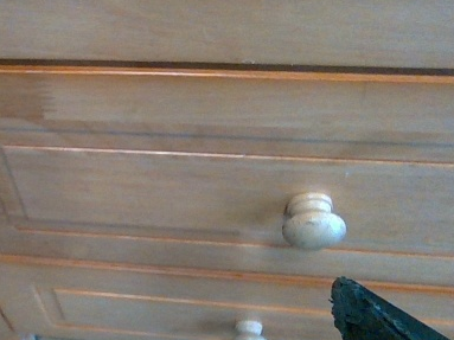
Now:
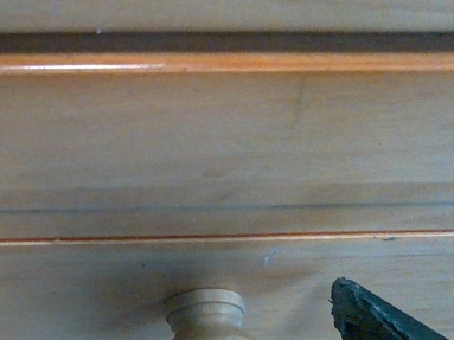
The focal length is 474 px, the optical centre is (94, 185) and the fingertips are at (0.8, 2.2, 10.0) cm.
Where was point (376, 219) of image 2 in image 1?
[404, 152]
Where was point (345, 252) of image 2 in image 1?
[389, 172]
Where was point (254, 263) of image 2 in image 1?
[340, 175]
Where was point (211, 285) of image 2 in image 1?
[314, 189]
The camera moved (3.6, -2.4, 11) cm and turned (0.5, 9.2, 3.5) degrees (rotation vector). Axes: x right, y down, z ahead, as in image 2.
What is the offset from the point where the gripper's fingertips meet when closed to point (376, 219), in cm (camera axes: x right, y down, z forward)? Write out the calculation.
In image 1: (404, 152)
Lens distortion: small
Without the rotation = (404, 152) rotated by (-0.5, -9.2, -3.5) degrees = (303, 144)
Shift in y = 144 - 219 = -75 px
Pixels from centre = 144 - 185 = -41 px
Depth = (focal length * move down - pixels from centre * move ahead) / shift = (474 * (-2.4) - (-41) * 11) / (-75) = (-1137.6 - (-451)) / (-75) = -686.6 / (-75) = 9.2 cm
Right of the camera = (x - centre x) * depth / focal length = (376 - 94) * 9.2 / 474 = 5.5 cm
Down from the camera = (y - centre y) * depth / focal length = (219 - 185) * 9.2 / 474 = 0.7 cm
Offset = (right, down, depth) - fingertips = (5.5, 0.7, 9.2) - (0.8, 2.2, 10.0) = (4.7, -1.5, -0.8) cm
Between the fingers? no
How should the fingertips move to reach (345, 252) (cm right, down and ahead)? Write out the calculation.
In image 1: (389, 172)
Lens distortion: small
Without the rotation = (389, 172) rotated by (-0.5, -9.2, -3.5) degrees = (291, 163)
Shift in y = 163 - 252 = -89 px
Pixels from centre = 163 - 185 = -22 px
Depth = (focal length * move down - pixels from centre * move ahead) / shift = (474 * (-2.4) - (-22) * 11) / (-89) = (-1137.6 - (-242)) / (-89) = -895.6 / (-89) = 10.1 cm
Right of the camera = (x - centre x) * depth / focal length = (345 - 94) * 10.1 / 474 = 5.3 cm
Down from the camera = (y - centre y) * depth / focal length = (252 - 185) * 10.1 / 474 = 1.4 cm
Offset = (right, down, depth) - fingertips = (5.3, 1.4, 10.1) - (0.8, 2.2, 10.0) = (4.5, -0.8, 0.1) cm
Between the fingers? maybe
